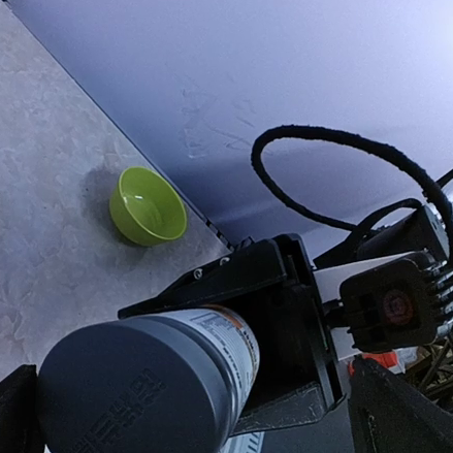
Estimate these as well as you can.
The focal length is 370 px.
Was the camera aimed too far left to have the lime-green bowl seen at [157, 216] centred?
No
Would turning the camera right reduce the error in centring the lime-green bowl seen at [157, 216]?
No
